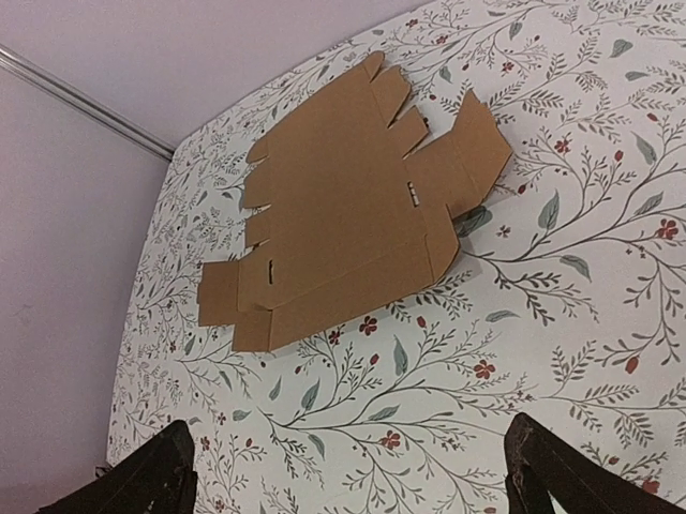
<question>Looking at this photo, what's the depth of point column 493, row 269?
[A] 0.253 m
[B] 0.500 m
[C] 0.128 m</question>
<answer>[A] 0.253 m</answer>
<question>what depth is point column 600, row 376 at
[A] 0.182 m
[B] 0.116 m</question>
<answer>[A] 0.182 m</answer>
<question>How far is it from point column 600, row 376 over to point column 423, row 457?
[A] 0.236 m
[B] 0.732 m
[C] 0.416 m
[D] 0.134 m</question>
<answer>[D] 0.134 m</answer>
<question>Depth reading at point column 86, row 369?
[A] 0.570 m
[B] 0.931 m</question>
<answer>[A] 0.570 m</answer>
<question>How far does the camera sit from point column 423, row 457?
[A] 0.127 m
[B] 0.231 m
[C] 0.421 m
[D] 0.766 m</question>
<answer>[B] 0.231 m</answer>
<question>Tell me which of point column 581, row 335 and point column 481, row 57 sits nearer to the lens.
[A] point column 481, row 57
[B] point column 581, row 335</question>
<answer>[B] point column 581, row 335</answer>
<question>how far away is point column 85, row 186 from the camera in this shot
[A] 2.010 m
[B] 1.125 m
[C] 0.629 m</question>
<answer>[C] 0.629 m</answer>
